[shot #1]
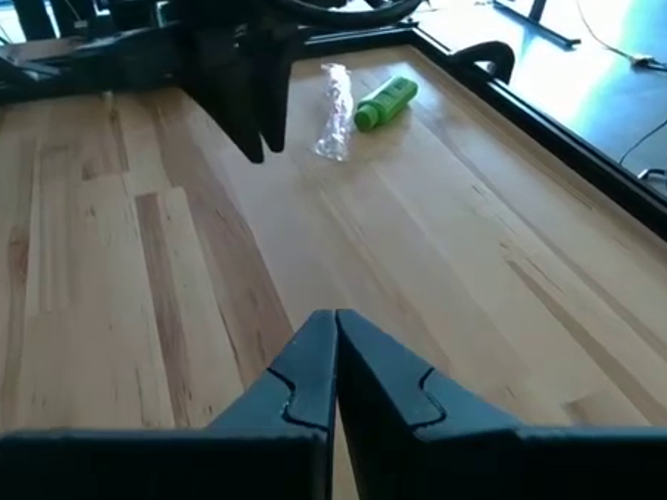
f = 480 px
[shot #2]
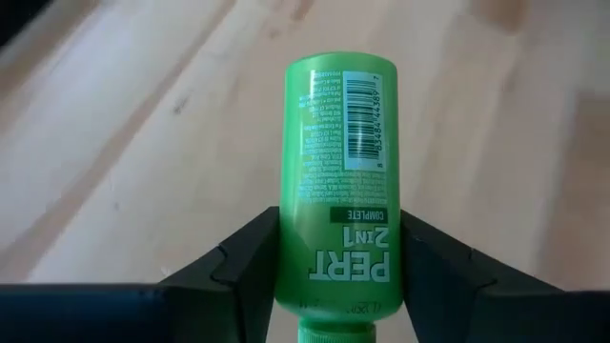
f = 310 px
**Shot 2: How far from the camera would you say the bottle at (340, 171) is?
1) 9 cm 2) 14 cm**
1

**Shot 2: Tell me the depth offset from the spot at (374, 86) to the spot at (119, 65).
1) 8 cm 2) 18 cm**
1

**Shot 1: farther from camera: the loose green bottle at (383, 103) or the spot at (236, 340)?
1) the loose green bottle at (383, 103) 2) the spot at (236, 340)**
1

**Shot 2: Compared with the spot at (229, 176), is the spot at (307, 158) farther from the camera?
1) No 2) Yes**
1

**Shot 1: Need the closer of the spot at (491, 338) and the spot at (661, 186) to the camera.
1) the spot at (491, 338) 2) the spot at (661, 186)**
1

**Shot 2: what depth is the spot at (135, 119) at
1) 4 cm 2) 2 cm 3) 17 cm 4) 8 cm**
3

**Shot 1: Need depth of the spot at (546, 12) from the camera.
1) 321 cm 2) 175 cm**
1

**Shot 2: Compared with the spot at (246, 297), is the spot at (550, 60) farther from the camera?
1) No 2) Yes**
2

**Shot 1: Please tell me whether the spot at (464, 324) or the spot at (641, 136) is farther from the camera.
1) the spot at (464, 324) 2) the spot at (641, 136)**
2

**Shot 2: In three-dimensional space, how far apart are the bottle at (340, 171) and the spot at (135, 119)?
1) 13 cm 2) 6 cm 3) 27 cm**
1

